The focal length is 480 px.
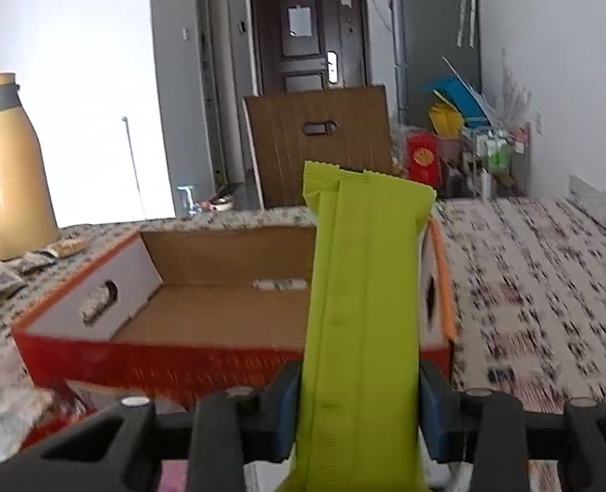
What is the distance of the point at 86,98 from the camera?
107.70 inches

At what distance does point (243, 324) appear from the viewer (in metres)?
0.44

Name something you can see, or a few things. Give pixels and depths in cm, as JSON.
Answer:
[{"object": "counter", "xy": [585, 309], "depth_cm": 38.4}, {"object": "cardboard box", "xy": [203, 302], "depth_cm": 48.8}, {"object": "long lime-green snack bar", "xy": [365, 309], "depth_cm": 12.4}]

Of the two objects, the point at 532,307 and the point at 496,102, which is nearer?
the point at 532,307

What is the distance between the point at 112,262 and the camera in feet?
1.51

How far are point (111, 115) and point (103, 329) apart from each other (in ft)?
8.84

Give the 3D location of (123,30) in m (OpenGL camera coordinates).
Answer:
(-1.111, 1.286, -2.563)

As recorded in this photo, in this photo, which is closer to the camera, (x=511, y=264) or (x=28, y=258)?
(x=511, y=264)

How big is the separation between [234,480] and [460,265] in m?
0.48

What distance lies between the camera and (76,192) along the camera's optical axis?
117.07 inches

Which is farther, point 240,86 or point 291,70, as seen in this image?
point 291,70

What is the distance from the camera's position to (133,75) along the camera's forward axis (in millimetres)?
2658

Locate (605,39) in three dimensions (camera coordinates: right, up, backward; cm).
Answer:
(82.6, 59.2, -106.4)

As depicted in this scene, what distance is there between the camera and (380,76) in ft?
14.71

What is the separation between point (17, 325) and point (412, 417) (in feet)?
1.10

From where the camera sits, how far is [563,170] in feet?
5.00

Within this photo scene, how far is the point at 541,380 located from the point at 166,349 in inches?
10.15

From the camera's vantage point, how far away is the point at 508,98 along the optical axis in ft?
7.20
